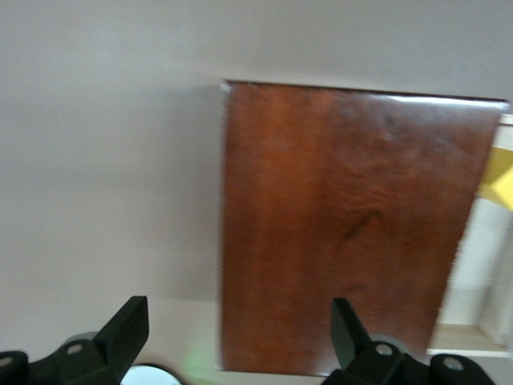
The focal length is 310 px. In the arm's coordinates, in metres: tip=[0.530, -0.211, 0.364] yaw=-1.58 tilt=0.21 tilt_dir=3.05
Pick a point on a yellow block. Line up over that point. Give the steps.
Yellow block: pixel (495, 188)
Going straight down, the gripper lands at: (251, 210)
Gap right in the picture ≈ 0.276 m
Gap up in the picture ≈ 0.008 m
Picture right, in the arm's axes = (cos(yaw), sin(yaw)) = (cos(-1.58), sin(-1.58)) = (-0.009, -1.000)
Picture up, in the arm's axes = (-sin(yaw), cos(yaw)) = (1.000, -0.009)
Move = gap right × picture right + gap up × picture up = 0.276 × (-0.009, -1.000) + 0.008 × (1.000, -0.009) = (0.006, -0.276) m
Target = tip + move = (0.530, -0.211) + (0.006, -0.276) = (0.536, -0.487) m
Length of the move = √(0.006² + (-0.276)²) = 0.276 m
Lined up before moving (within 0.02 m)? 0.276 ≥ 0.02, so no
